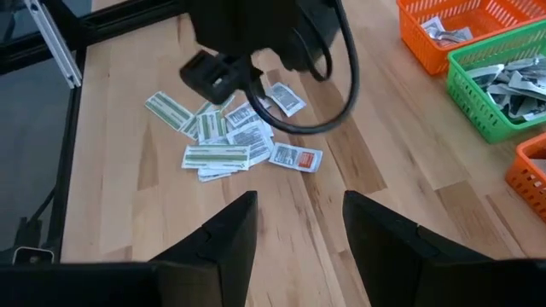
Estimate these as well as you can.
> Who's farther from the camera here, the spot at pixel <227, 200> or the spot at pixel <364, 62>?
the spot at pixel <364, 62>
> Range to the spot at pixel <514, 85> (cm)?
29.5 cm
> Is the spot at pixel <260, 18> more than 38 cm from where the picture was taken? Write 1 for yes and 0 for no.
0
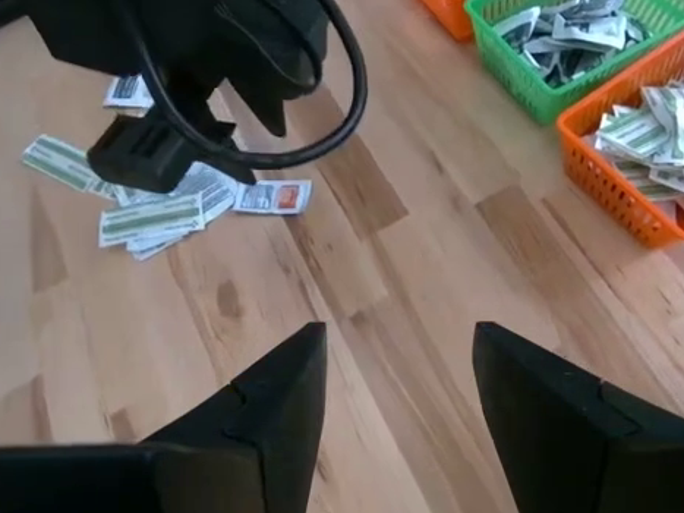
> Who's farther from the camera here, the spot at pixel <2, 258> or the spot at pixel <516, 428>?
the spot at pixel <2, 258>
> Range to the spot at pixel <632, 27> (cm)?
35.8 cm
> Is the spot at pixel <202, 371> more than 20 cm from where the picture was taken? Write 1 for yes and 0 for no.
1
